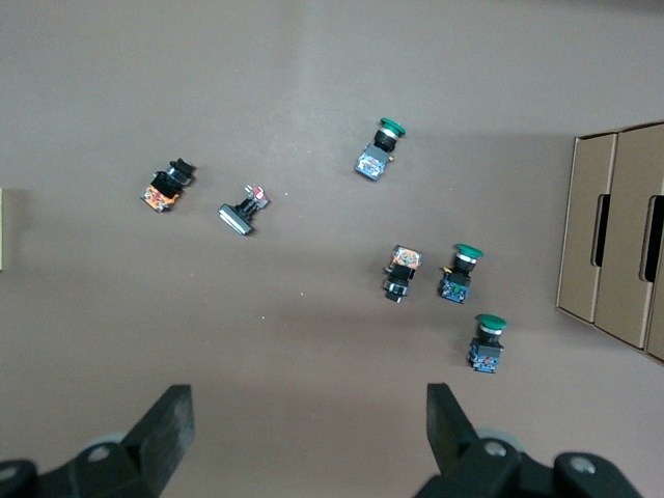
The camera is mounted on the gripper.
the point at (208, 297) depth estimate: 23.2 inches
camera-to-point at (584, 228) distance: 20.7 inches
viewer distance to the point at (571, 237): 22.0 inches
